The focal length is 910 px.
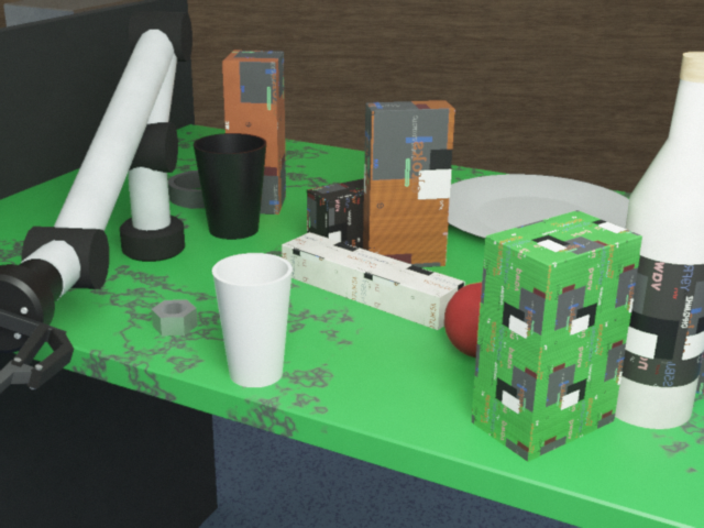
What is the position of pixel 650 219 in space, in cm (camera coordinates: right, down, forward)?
(22.9, -3.4, 69.7)

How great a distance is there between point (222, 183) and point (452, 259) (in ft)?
0.94

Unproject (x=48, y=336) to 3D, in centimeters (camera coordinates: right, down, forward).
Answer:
(-23.0, 5.5, 69.1)

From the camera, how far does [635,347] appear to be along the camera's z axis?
739 millimetres

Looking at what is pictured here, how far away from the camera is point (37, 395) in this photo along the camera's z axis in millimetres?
1381

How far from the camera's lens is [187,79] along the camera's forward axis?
1.57 metres

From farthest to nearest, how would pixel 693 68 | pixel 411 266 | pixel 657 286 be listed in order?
1. pixel 411 266
2. pixel 657 286
3. pixel 693 68

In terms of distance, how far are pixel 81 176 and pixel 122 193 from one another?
388 millimetres

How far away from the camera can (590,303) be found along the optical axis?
0.69m

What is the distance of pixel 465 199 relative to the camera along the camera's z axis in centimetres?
123.4

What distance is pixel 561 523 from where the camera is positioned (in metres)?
1.92

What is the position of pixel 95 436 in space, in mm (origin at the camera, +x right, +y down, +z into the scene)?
(-430, 289, 1526)

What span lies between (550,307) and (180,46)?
59.5 cm

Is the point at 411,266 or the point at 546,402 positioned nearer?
the point at 546,402

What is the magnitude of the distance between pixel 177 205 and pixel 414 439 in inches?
23.90

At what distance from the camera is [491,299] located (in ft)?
2.31

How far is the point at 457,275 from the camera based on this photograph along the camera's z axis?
1032 mm

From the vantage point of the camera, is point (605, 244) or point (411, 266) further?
point (411, 266)

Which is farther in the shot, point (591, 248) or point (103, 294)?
point (103, 294)

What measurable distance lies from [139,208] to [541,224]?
514 mm

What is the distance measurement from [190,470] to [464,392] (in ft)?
3.75

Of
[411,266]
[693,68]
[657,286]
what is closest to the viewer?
[693,68]

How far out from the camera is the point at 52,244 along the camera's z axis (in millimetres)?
805
